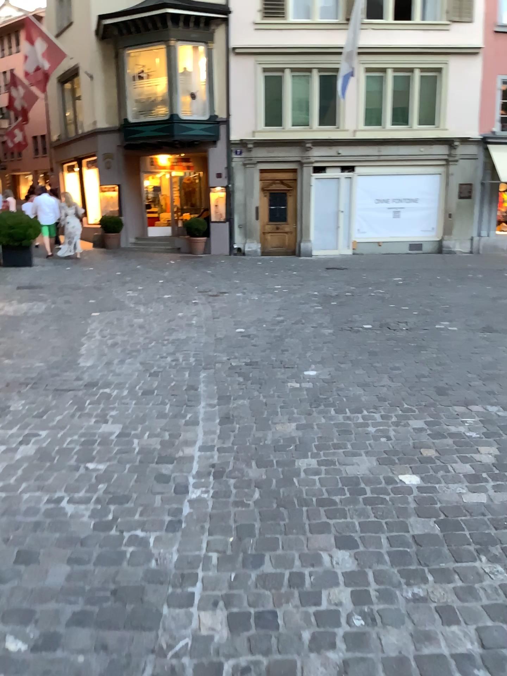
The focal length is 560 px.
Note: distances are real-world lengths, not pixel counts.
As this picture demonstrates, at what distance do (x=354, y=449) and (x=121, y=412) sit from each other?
150 cm

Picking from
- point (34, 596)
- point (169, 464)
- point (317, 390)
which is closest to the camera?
point (34, 596)

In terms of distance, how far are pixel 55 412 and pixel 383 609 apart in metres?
2.45

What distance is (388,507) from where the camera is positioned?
2.44 meters

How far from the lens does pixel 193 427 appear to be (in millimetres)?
3369

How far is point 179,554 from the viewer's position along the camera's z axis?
214 cm

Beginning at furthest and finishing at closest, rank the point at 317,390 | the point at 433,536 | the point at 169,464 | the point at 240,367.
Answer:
1. the point at 240,367
2. the point at 317,390
3. the point at 169,464
4. the point at 433,536

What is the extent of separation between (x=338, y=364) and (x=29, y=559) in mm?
2933

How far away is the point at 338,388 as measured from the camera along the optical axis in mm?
4020

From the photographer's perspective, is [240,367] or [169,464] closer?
[169,464]

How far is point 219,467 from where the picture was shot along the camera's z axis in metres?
2.86

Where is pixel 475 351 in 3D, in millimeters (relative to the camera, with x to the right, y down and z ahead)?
(1897, 176, 4793)

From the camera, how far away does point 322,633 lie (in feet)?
5.61

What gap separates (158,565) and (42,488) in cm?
84

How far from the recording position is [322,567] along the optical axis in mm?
2043

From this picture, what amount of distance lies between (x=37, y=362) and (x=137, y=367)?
852 millimetres

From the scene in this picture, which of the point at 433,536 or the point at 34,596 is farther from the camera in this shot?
the point at 433,536

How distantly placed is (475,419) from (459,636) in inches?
72.8

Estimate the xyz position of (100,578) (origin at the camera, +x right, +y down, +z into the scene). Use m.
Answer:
(-0.54, 0.89, 2.02)

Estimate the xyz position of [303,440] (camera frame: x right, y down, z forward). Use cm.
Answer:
(29, 62, 315)

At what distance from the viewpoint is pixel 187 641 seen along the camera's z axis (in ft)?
5.59

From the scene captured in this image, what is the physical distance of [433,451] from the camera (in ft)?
9.65

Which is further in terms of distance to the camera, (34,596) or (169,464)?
(169,464)
